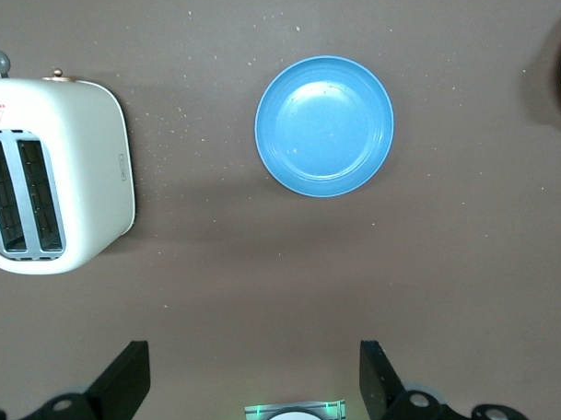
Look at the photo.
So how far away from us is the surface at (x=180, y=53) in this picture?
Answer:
500 mm
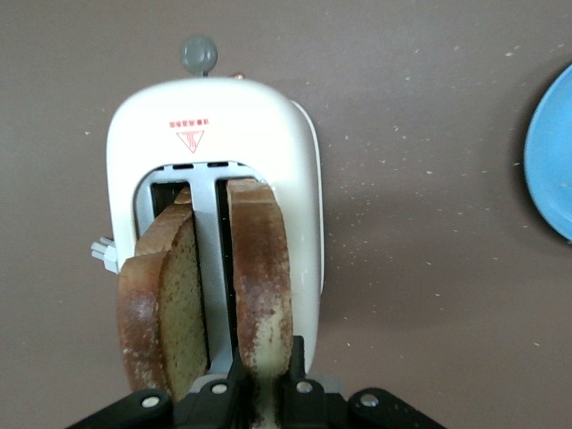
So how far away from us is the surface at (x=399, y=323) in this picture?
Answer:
412 mm
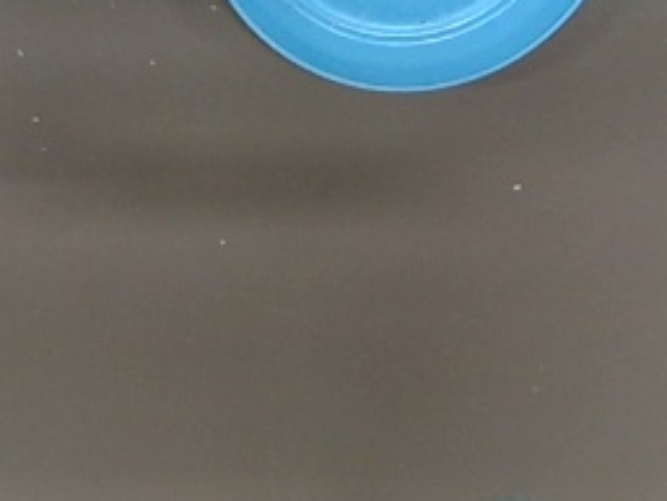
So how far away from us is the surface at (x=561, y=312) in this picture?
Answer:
586 mm
